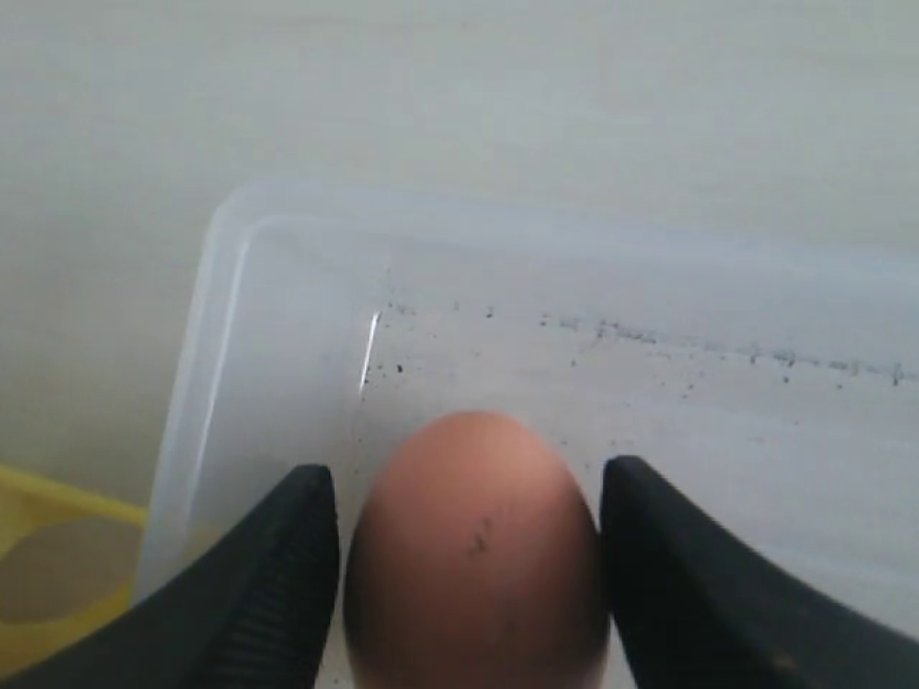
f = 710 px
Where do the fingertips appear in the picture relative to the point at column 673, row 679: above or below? The fingertips appear above the point at column 673, row 679 in the picture.
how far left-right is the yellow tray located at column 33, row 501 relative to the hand Roughly 77 mm left.
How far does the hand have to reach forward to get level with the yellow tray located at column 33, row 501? Around 9 mm to go.
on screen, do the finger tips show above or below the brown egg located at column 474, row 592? In the photo, the finger tips are above the brown egg located at column 474, row 592.
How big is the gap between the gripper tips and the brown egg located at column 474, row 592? Around 25 mm to the brown egg located at column 474, row 592.
